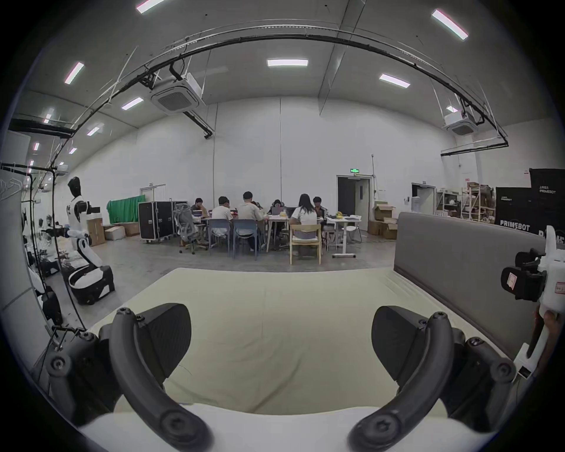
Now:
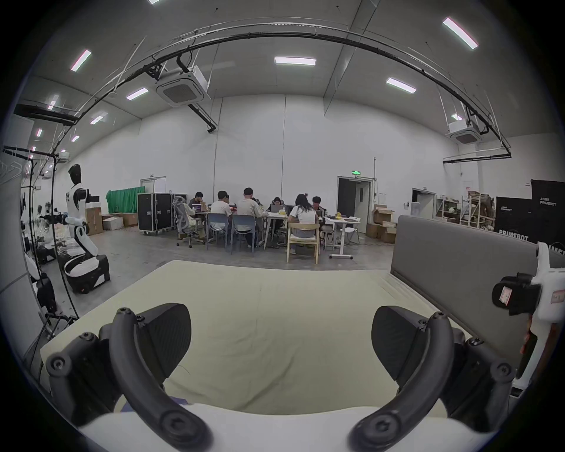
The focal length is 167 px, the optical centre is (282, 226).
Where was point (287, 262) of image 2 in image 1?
[290, 263]
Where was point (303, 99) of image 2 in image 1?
[298, 100]
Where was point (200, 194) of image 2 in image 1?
[200, 200]
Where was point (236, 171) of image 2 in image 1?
[235, 176]
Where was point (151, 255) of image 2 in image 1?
[155, 264]
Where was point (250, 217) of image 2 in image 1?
[251, 221]
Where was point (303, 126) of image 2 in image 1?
[299, 127]
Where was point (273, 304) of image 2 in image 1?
[278, 307]
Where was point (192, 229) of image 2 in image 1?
[196, 236]
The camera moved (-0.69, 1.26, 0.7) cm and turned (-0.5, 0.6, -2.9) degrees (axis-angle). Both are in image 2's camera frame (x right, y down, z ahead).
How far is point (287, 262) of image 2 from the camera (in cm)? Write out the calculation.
Match in image 1: (290, 263)
Lens distortion: small
Without the rotation = (290, 263) rotated by (0.5, -0.6, 2.9) degrees = (286, 262)
Shift in x = 286 - 287 = -1 px, too small to triangulate
Depth: about 293.2 cm
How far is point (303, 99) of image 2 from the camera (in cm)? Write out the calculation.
Match in image 1: (298, 100)
Lens distortion: too large to triangulate
Depth: about 536.4 cm
